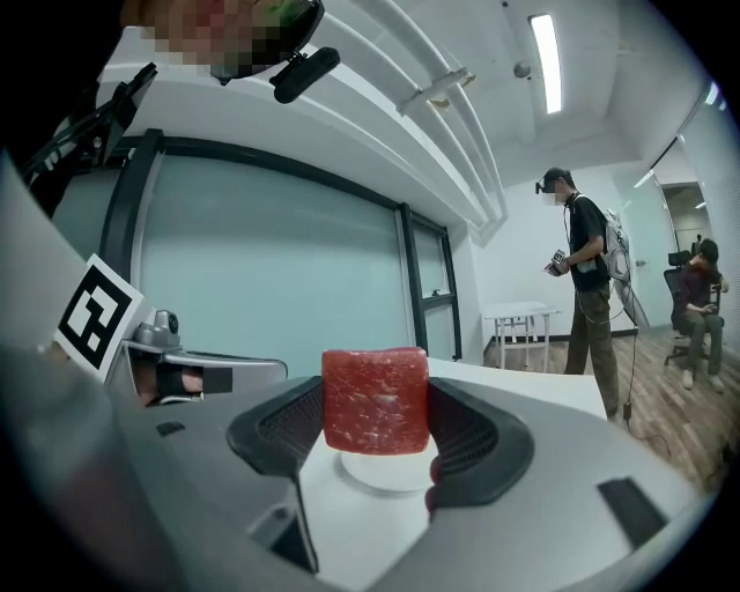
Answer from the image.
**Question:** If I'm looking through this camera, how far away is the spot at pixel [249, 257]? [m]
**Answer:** 0.662

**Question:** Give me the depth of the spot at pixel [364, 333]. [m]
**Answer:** 1.111

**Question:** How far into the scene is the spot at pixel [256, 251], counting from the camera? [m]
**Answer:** 0.684

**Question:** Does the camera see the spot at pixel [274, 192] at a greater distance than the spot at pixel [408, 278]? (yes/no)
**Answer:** No.

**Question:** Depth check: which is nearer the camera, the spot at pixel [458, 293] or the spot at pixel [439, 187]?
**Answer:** spot at pixel [439, 187]

